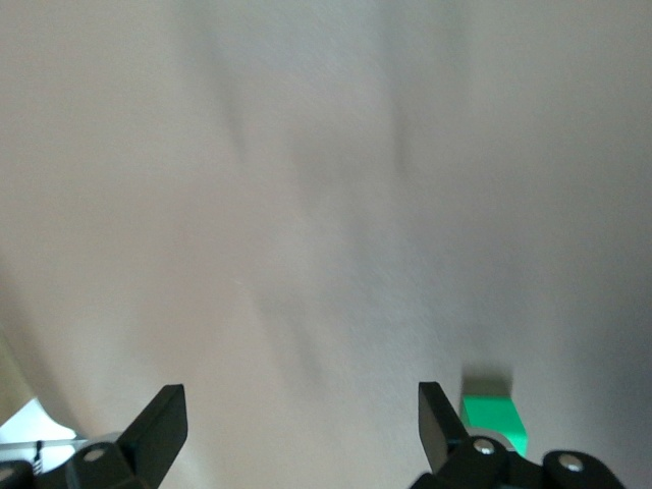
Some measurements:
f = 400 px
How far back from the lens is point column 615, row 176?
227 mm
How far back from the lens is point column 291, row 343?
288 mm
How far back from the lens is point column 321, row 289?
270 mm
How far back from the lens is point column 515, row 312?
263 mm
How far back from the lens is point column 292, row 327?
283 mm
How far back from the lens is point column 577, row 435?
292 mm
